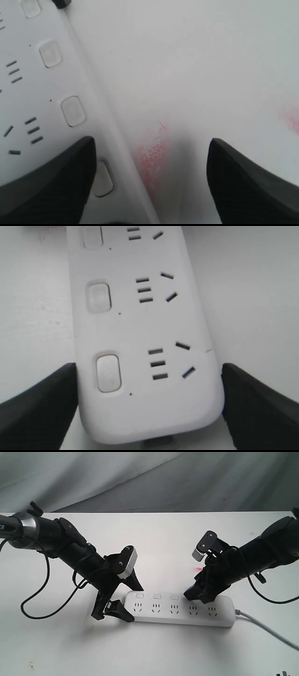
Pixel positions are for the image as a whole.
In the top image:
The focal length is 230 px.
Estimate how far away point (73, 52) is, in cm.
14.7
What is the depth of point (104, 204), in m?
0.121
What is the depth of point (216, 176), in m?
0.106
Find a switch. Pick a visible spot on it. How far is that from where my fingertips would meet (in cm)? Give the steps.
Where the fingertips would meet: at (152, 168), depth: about 12.0 cm
Switch: at (102, 178), depth: about 12.4 cm
Forward = object depth - fingertip depth = 12.4 - 12.0 = 0.4 cm
Right of the fingertips: about -2.7 cm
Down from the fingertips: about 0.7 cm
Straight-line distance = sqrt(forward^2 + right^2 + down^2) = sqrt(0.4^2 + (-2.7)^2 + 0.7^2) = 2.8 cm
